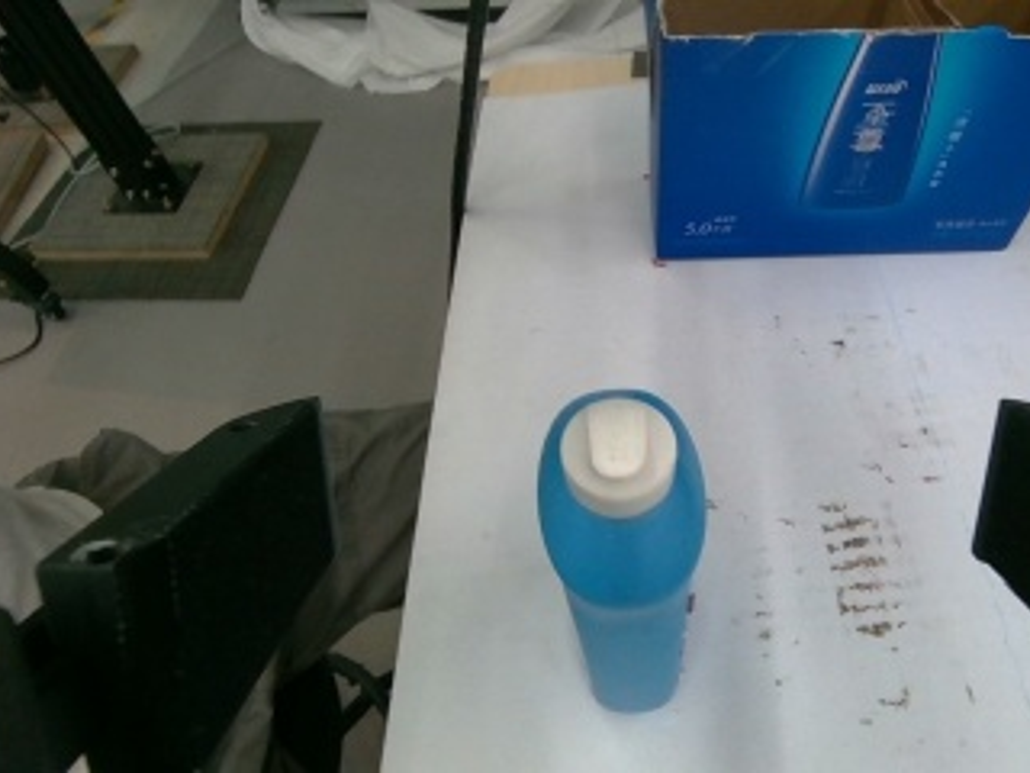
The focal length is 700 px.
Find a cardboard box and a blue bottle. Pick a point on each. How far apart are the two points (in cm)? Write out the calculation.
Cardboard box: at (867, 124), depth ≈ 40.2 cm
Blue bottle: at (619, 475), depth ≈ 18.0 cm
Gap in the image plane ≈ 23.3 cm
Depth gap = 40.2 − 18.0 = 22.2 cm
Total distance = √(gap in the image plane² + depth gap²) = √(23.3² + 22.2²) = 32.2 cm
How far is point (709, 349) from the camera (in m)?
0.451
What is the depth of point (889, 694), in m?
0.327
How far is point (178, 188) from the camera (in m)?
1.593
